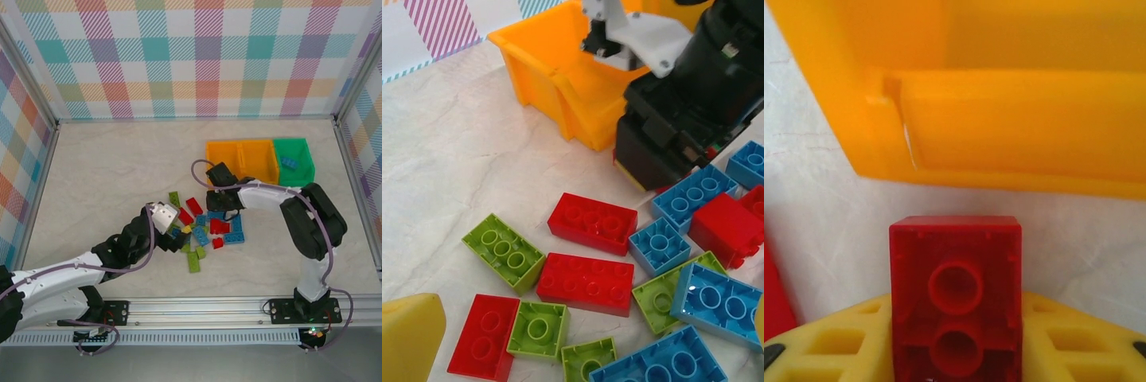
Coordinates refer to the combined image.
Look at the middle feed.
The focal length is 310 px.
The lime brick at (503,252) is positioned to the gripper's left.
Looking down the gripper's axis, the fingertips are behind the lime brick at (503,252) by 0.128 meters.
